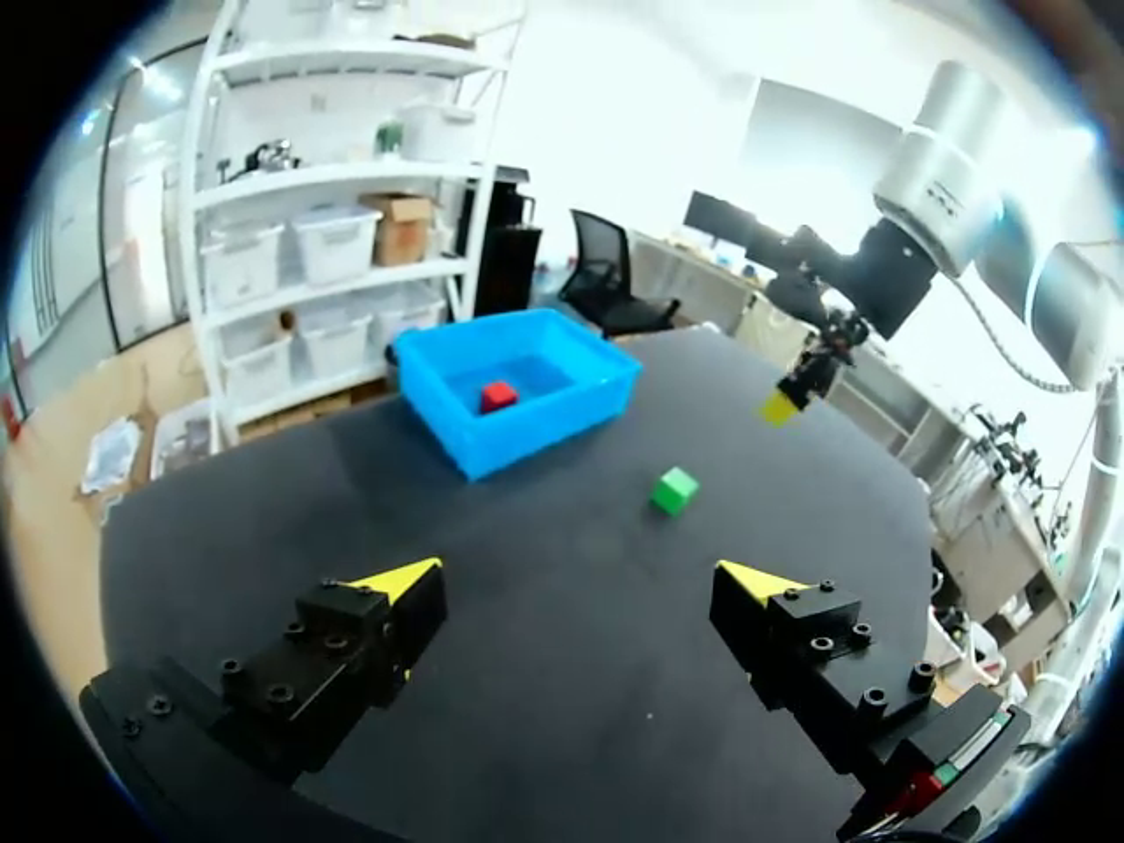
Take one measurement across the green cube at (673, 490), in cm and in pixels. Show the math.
Actual size: about 4.9 cm
Edge pixels: (655, 509), (690, 474)
Size in pixels = sqrt((690 - 655)^2 + (509 - 474)^2) = 49 px
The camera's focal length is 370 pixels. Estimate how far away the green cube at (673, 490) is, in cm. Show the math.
Depth = focal length * actual size / size in pixels = 370 * 4.9 / 49 = 37.0 cm
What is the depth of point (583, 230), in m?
1.561
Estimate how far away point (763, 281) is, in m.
2.175
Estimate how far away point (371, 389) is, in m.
1.423
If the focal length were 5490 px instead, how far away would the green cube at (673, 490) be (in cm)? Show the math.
Depth = focal length * actual size / size in pixels = 5490 * 4.9 / 49 = 549.0 cm
